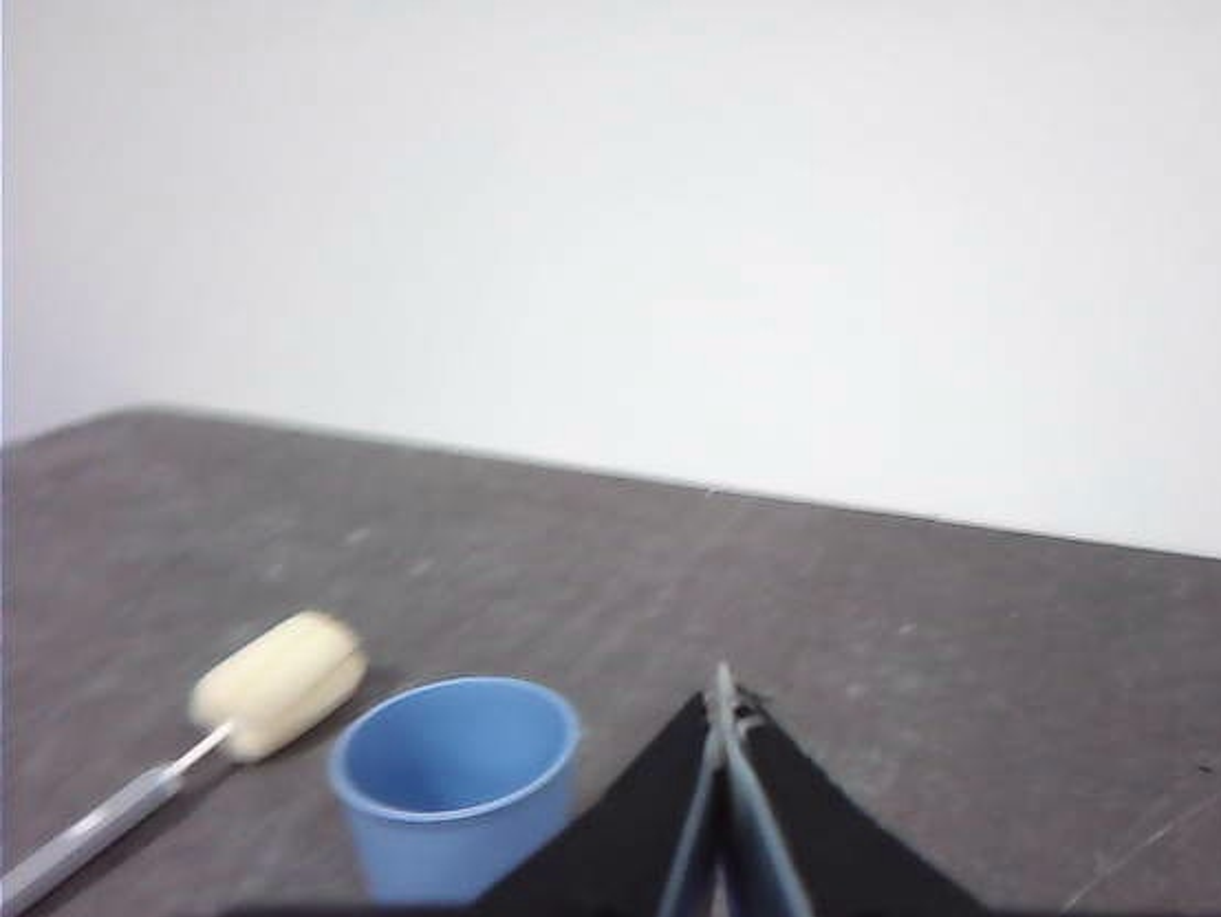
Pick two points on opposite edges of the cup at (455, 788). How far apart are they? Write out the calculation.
True size ≈ 7.7 cm
Edges: (350, 826), (578, 744)
Apparent size = √((578 - 350)² + (826 - 744)²) = 242 px
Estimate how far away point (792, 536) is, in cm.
75.7
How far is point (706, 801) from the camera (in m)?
0.092
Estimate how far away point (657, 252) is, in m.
0.770
